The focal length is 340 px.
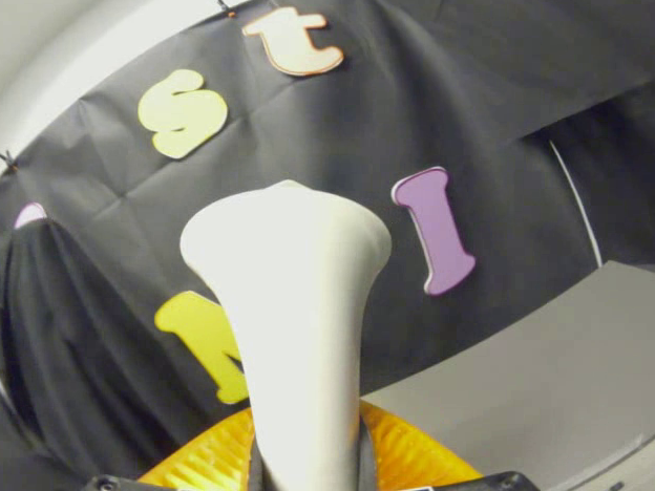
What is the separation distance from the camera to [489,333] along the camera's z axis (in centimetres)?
69.4

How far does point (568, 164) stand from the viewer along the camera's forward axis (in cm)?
55.5

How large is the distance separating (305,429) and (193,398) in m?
0.32

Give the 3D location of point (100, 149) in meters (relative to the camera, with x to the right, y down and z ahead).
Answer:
(-0.547, -0.282, 0.655)

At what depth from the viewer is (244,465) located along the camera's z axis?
7.9 centimetres

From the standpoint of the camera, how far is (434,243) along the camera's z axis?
68.0 centimetres

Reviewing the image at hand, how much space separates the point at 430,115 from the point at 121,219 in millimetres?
727

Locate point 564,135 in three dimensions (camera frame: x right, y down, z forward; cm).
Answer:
(47.4, -26.3, 51.6)

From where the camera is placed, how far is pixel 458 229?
0.68 m

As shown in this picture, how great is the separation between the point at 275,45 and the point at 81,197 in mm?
621

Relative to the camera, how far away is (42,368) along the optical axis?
0.23m

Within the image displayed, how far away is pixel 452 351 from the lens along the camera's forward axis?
0.69 metres

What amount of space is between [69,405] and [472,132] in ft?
2.77

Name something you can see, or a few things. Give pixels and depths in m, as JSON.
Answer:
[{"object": "white garment steamer", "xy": [295, 348], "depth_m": 0.105}, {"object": "dark garment", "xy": [55, 348], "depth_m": 0.241}]

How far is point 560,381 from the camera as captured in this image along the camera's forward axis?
252 millimetres

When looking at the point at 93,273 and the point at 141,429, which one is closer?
the point at 141,429

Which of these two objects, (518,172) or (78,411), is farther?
(518,172)

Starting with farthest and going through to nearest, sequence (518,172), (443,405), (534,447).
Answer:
(518,172), (443,405), (534,447)
